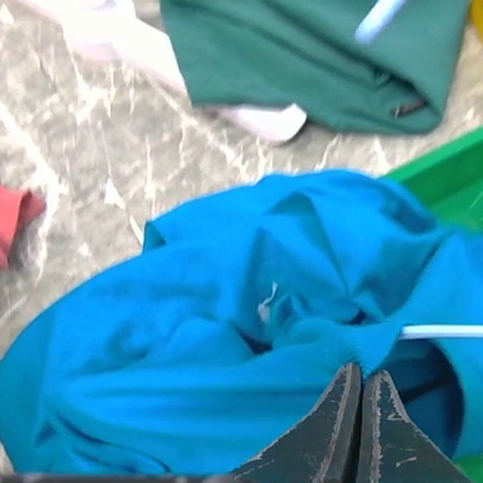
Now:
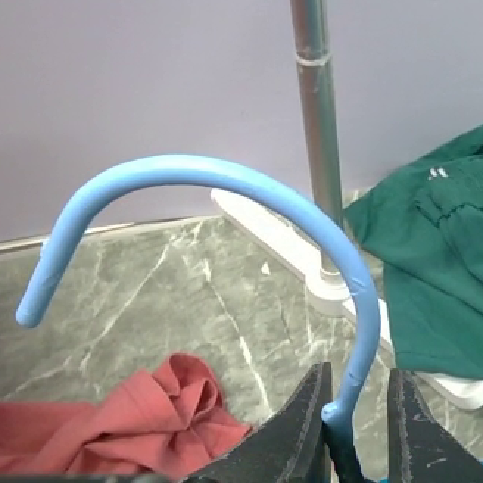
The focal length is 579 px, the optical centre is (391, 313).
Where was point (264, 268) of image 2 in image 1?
[3, 15]
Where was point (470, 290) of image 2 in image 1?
[266, 17]
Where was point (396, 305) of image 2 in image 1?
[181, 39]
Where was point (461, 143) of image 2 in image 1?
out of view
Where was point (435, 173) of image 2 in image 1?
out of view
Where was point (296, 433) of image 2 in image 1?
on the gripper
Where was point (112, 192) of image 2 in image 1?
out of view
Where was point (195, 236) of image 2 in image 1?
out of view
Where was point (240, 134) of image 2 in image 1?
out of view
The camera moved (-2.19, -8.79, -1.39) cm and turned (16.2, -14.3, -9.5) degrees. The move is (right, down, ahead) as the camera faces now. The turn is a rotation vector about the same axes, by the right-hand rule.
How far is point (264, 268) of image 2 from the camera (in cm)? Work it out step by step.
In image 1: (3, 15)
Lens distortion: too large to triangulate
Depth by eye ≈ 59.5 cm
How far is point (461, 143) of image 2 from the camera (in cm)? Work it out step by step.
In image 1: out of view, so can't triangulate
Depth by eye ≈ 67.9 cm
